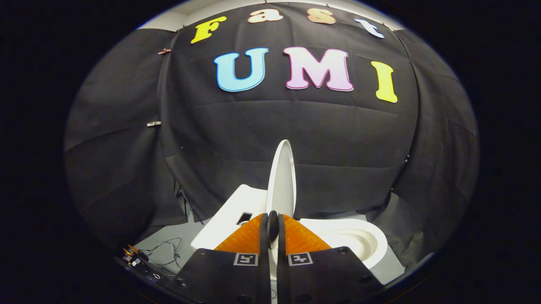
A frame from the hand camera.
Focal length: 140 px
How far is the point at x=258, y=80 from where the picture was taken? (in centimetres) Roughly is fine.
The camera is 73 centimetres from the point at x=258, y=80.
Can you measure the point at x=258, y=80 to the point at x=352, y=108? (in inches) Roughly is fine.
I get 23 inches.
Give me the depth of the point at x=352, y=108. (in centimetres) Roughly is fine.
The depth is 69 centimetres.
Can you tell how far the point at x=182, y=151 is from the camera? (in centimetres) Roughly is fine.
Roughly 102 centimetres.
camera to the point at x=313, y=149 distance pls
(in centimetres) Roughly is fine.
Approximately 84 centimetres.
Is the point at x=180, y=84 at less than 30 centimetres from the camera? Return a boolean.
False
